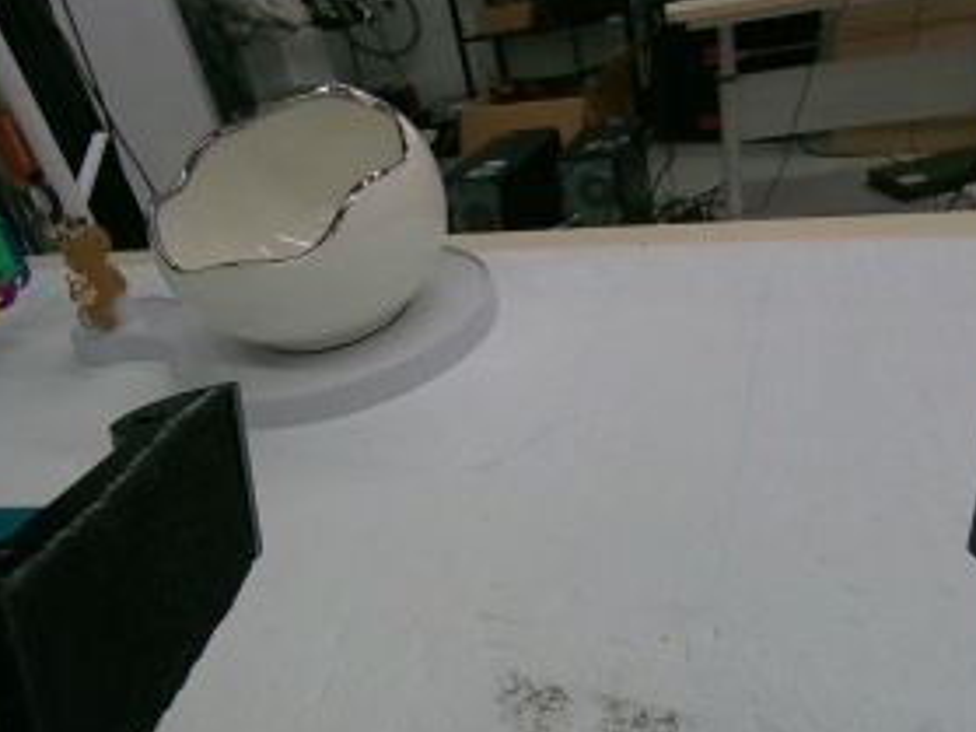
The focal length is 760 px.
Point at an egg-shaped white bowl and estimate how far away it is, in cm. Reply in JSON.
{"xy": [299, 215], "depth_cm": 39.8}
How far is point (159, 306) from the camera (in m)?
0.44
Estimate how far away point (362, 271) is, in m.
0.32
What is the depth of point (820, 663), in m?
0.19
